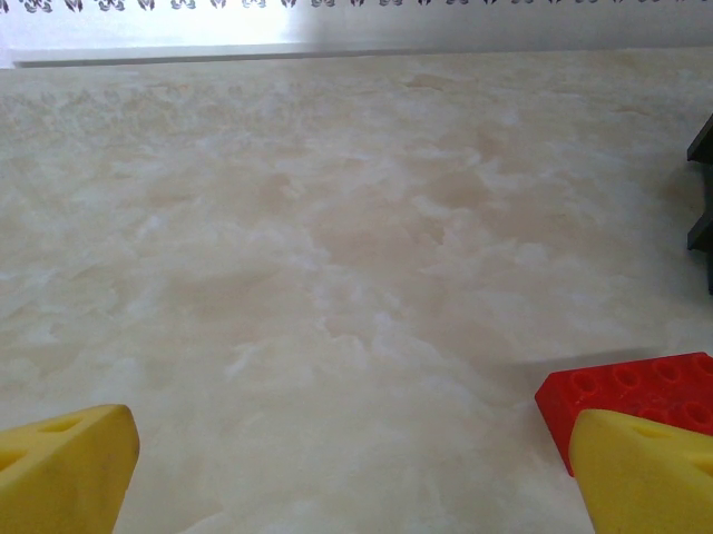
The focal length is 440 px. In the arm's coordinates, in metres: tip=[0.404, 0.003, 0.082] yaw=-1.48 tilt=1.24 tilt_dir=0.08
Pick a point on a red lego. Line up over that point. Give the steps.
Red lego: pixel (666, 389)
Spot straight below the gripper: (344, 523)
Offset right in the picture ≈ 0.113 m
Offset up in the picture ≈ 0.037 m
Picture right, in the arm's axes = (cos(yaw), sin(yaw)) = (cos(-1.48), sin(-1.48)) = (0.091, -0.996)
Picture up, in the arm's axes = (-sin(yaw), cos(yaw)) = (0.996, 0.091)
Move = offset right × picture right + offset up × picture up = 0.113 × (0.091, -0.996) + 0.037 × (0.996, 0.091) = (0.047, -0.109) m
New position = tip + move = (0.404, 0.003) + (0.047, -0.109) = (0.451, -0.106) m
Distance to move = √(0.047² + (-0.109)²) = 0.119 m
Lined up before moving (within 0.02 m)? 0.119 ≥ 0.02, so no
